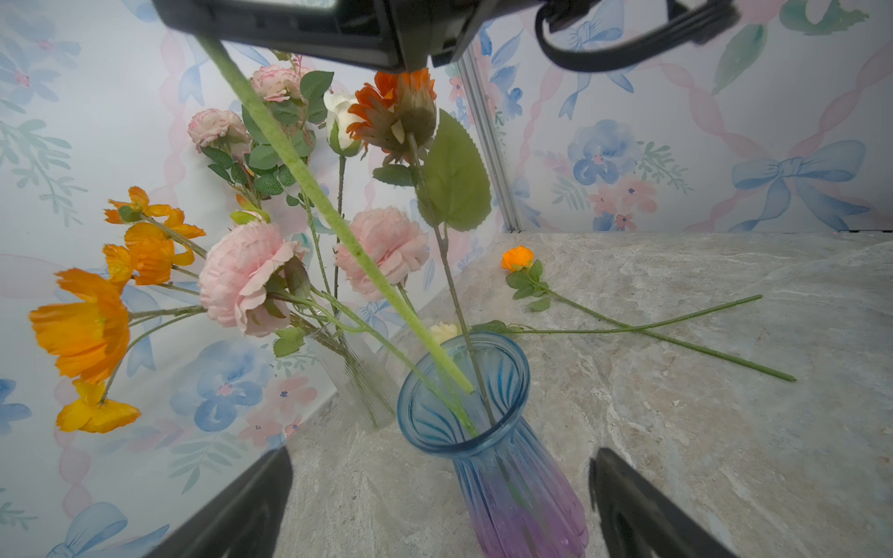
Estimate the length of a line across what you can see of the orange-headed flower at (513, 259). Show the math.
Real span ≈ 7.4 cm
Edge pixels: (501, 264), (533, 253)
Apparent span = √((533 − 501)² + (264 − 253)²) = 34 px
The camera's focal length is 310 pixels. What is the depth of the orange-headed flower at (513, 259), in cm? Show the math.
Distance from the camera = focal length × real span / apparent span = 310 × 7.4 / 34 = 67.5 cm
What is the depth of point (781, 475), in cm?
28.7
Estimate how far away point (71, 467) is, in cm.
44.3
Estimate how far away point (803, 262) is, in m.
0.45
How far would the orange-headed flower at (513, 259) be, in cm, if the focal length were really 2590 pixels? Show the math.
Distance from the camera = focal length × real span / apparent span = 2590 × 7.4 / 34 = 563.7 cm
